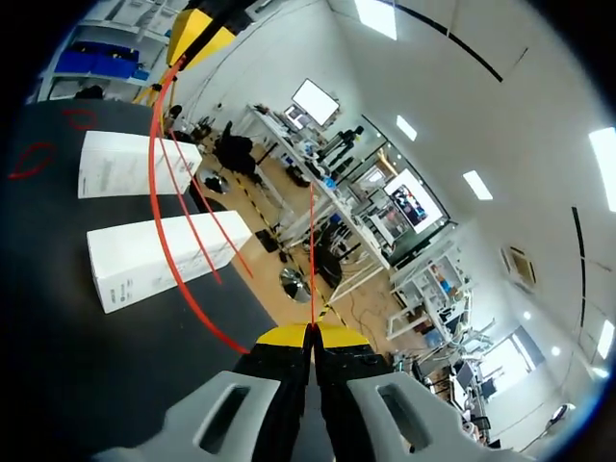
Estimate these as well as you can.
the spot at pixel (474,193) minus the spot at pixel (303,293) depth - 3 feet
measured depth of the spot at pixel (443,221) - 16 feet
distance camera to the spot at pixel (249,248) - 6 feet
